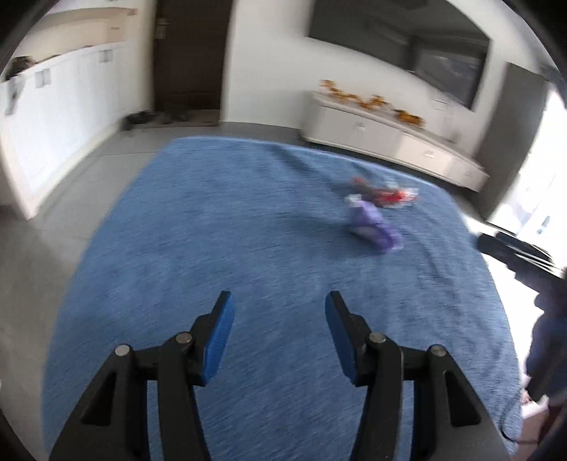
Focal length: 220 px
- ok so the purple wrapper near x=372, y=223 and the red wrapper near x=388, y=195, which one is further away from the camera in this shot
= red wrapper
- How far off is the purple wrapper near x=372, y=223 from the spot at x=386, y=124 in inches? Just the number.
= 52.4
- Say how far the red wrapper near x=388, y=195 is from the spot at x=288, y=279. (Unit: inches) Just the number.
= 8.0
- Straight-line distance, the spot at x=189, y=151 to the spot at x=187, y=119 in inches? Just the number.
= 68.1
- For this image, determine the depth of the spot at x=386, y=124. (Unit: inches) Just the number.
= 46.0
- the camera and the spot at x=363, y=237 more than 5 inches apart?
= yes
